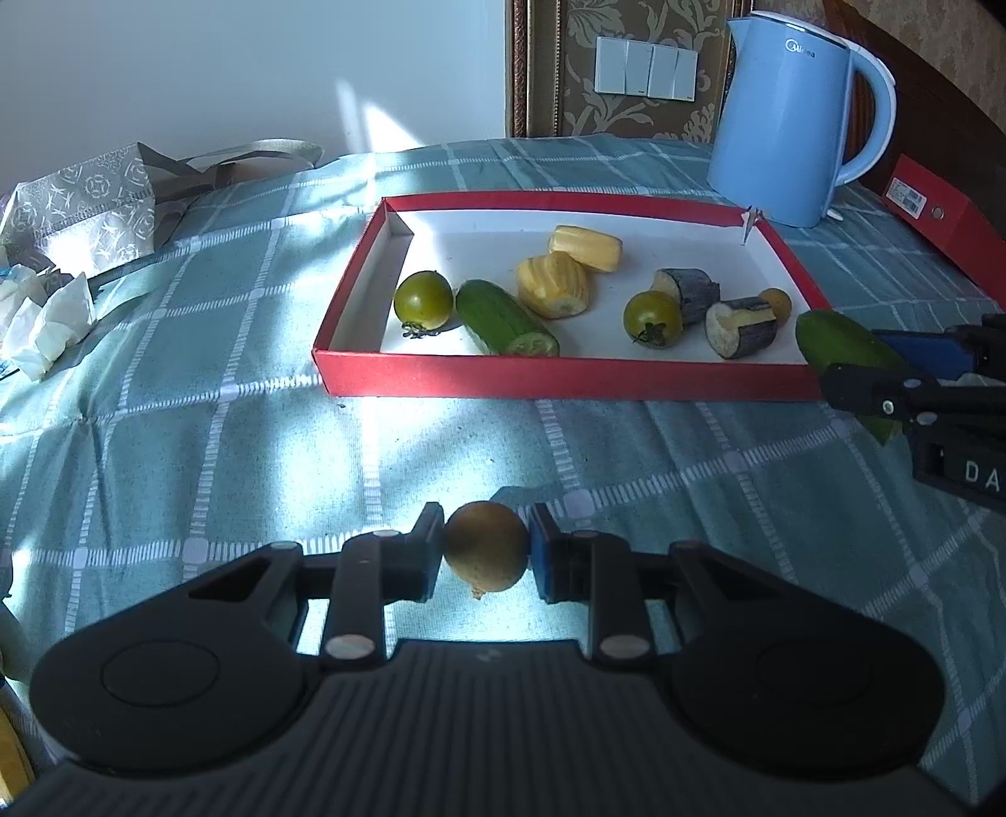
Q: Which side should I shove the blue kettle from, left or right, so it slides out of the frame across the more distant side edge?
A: right
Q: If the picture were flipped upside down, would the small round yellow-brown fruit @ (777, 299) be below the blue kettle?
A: no
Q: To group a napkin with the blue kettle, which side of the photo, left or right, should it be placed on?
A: right
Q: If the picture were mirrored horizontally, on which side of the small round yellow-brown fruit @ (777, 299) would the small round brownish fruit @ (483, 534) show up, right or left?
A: right
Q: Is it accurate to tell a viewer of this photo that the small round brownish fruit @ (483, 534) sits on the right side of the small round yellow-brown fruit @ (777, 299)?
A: no
